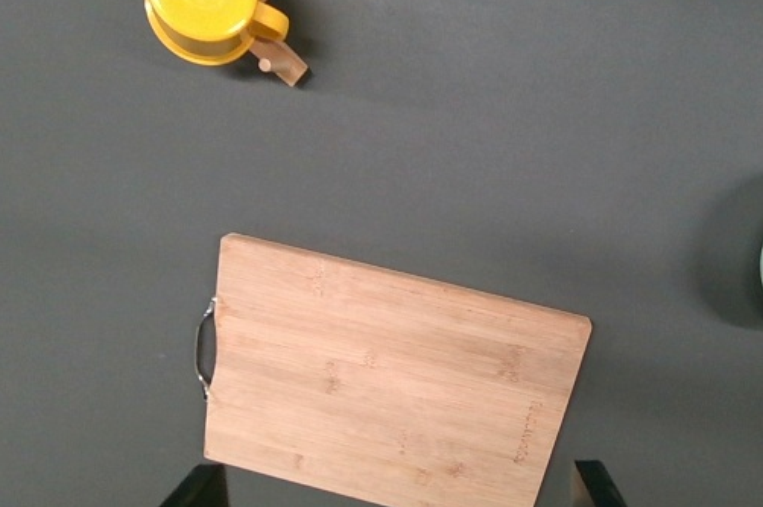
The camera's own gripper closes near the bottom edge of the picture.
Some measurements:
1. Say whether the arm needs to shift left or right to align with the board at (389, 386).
left
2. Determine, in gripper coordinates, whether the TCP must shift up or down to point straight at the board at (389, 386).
down
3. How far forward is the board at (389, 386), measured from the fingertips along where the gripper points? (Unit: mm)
371
